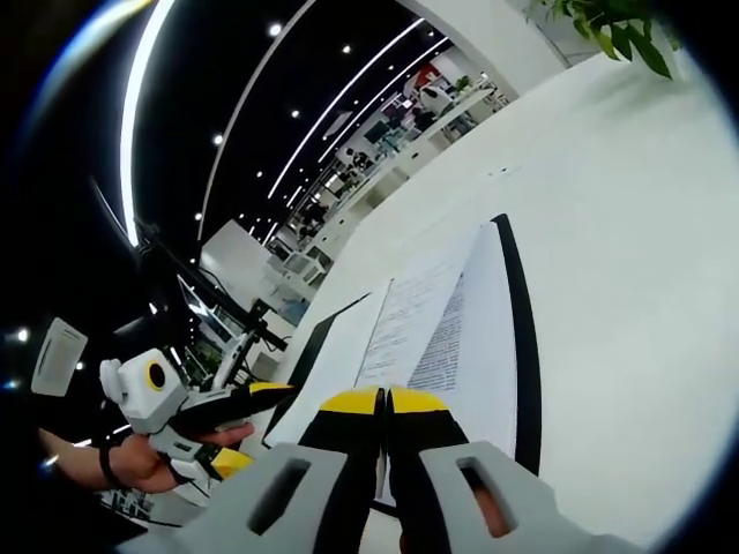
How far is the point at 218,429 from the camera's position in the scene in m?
0.185

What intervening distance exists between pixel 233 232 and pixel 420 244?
200.49 inches

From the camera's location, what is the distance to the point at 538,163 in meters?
0.274

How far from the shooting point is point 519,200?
26.5cm

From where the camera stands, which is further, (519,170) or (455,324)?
(519,170)

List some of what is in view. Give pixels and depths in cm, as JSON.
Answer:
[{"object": "page", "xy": [462, 324], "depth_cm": 20.5}]

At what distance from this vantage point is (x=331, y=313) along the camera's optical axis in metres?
0.560

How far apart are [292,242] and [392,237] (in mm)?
5091

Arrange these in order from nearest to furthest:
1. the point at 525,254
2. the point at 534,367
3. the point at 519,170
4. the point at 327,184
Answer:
the point at 534,367 → the point at 525,254 → the point at 519,170 → the point at 327,184

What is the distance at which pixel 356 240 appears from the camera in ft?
3.092

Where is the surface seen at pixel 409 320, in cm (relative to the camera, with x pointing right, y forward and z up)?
(3.5, 27.7, -4.3)

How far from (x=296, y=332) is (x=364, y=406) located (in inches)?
27.15

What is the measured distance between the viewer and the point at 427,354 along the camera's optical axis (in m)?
0.214

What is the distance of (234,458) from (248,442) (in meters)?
0.453

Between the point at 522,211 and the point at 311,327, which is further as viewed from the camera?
the point at 311,327

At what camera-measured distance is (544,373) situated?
124 millimetres

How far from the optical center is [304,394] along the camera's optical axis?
0.372 meters

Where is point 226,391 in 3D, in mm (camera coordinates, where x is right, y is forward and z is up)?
(-163, 207, -117)
